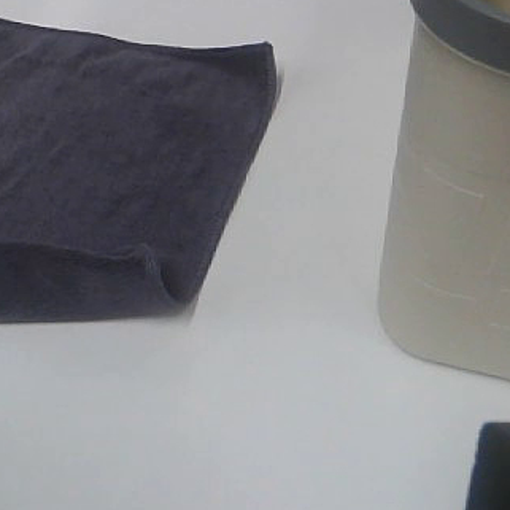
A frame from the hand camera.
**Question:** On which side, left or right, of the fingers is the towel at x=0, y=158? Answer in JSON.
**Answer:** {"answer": "left"}

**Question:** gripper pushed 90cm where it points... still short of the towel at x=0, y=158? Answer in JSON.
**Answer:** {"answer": false}

